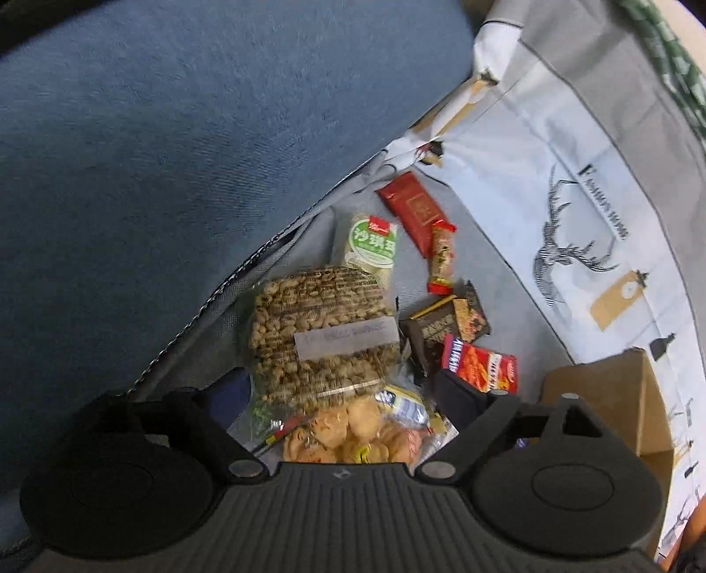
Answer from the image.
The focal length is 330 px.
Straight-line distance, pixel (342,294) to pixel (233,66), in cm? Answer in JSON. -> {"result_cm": 13.0}
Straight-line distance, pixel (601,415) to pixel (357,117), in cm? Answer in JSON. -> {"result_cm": 33.1}
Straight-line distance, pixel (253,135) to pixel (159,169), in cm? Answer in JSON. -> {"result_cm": 3.4}
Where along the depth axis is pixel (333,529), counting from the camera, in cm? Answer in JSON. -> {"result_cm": 4.4}
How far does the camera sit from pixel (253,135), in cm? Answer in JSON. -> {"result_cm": 8.9}
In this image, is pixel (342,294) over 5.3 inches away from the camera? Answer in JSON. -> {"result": true}
